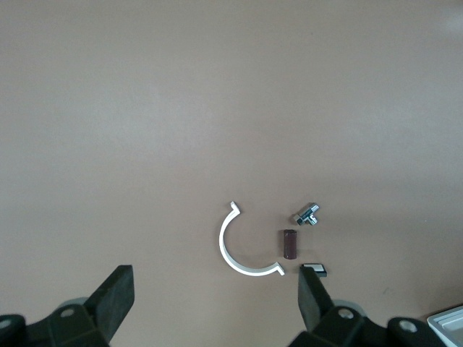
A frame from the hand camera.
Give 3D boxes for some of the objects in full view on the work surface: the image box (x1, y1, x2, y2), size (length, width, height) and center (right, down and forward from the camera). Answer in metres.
- shiny metal connector: [293, 203, 320, 226], [0.060, 0.040, 0.015], [0.174, 0.096, 0.626] m
- dark brown cylinder: [284, 229, 297, 260], [0.065, 0.025, 0.018], [0.132, 0.160, 0.632] m

